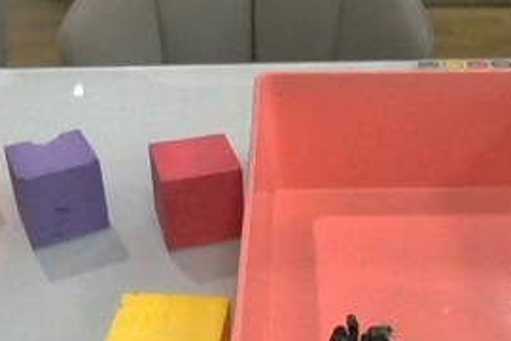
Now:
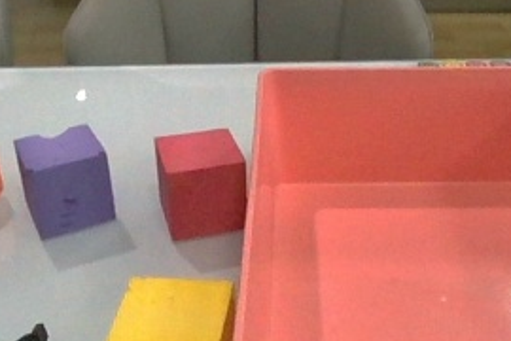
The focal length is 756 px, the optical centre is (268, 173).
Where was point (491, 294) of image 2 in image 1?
[495, 306]
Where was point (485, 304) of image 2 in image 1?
[489, 316]
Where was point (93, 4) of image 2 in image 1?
[87, 3]
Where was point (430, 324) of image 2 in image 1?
[432, 338]
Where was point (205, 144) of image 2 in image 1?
[200, 151]
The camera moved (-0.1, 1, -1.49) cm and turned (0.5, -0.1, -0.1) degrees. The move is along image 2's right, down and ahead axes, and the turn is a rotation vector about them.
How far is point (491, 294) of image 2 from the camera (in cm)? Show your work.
Same point in image 1: (495, 306)
Lens distortion: small
Corrected for the turn = (495, 306) rotated by (-0.5, 0.1, 0.1) degrees = (497, 313)
Disparity in y = 313 − 294 = 19 px
Pixels from centre = 313 − 173 = 140 px
Depth = (focal length × move down − pixels from centre × move ahead) ÷ disparity = (756 × 1 − 140 × (-1.49)) ÷ 19 = (756 − (-208.6)) ÷ 19 = 964.6 ÷ 19 = 50.8 cm
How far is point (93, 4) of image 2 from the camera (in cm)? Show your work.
Same point in image 1: (87, 3)
Lens distortion: small
Corrected for the turn = (87, 3) rotated by (-0.5, 0.1, 0.1) degrees = (89, 10)
Disparity in y = 10 − 4 = 6 px, too small to triangulate
Estimated depth ≈ 98.5 cm
